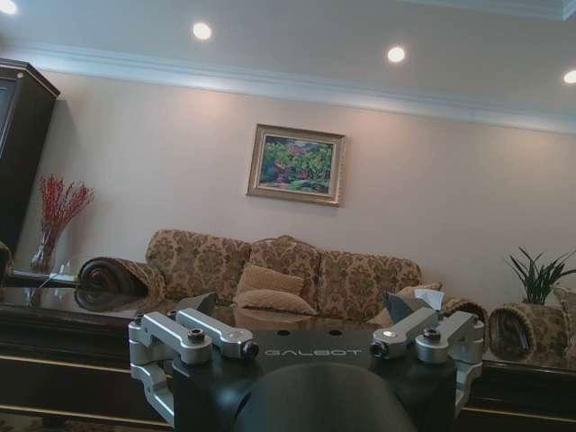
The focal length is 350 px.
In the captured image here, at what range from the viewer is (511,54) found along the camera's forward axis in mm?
2586

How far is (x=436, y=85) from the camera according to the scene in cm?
305.4

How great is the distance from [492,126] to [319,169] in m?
1.663

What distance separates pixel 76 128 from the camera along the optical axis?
3011 millimetres

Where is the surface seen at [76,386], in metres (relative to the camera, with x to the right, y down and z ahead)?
(-0.410, 0.333, 0.689)

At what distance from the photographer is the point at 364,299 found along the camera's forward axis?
2440 millimetres

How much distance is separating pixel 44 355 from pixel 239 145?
2.514 meters

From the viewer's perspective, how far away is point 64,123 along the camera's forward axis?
3.014 metres

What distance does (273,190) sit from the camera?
9.696 ft

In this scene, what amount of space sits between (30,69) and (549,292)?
167.80 inches

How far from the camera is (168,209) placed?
2.895 metres

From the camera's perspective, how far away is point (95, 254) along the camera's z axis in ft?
9.036

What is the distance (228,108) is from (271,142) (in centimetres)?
50.6

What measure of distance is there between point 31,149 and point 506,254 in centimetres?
398.9

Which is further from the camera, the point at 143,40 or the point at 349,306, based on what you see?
the point at 143,40

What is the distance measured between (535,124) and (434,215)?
133.8 cm

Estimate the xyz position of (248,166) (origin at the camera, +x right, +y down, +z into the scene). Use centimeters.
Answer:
(-29.5, -44.5, 299.3)

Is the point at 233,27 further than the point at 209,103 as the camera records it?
No

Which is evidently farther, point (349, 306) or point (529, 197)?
point (529, 197)

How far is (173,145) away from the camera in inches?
118.69

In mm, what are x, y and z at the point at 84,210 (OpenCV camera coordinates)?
(-1631, -68, 2863)
